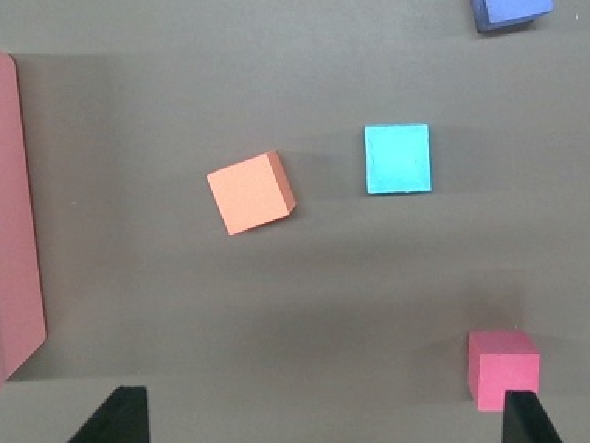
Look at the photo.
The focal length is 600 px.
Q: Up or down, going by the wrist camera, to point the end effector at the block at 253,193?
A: Up, as the camera sees it.
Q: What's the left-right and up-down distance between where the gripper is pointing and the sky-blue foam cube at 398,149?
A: Slide 4cm to the right and 5cm up.
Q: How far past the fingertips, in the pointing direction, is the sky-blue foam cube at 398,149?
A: Approx. 39cm.
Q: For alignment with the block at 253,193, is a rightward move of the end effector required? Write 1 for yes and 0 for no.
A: 0
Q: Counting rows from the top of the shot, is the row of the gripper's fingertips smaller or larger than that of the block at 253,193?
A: The row number is larger for the gripper's fingertips.
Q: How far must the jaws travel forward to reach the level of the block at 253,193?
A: The block at 253,193 is 39cm ahead.
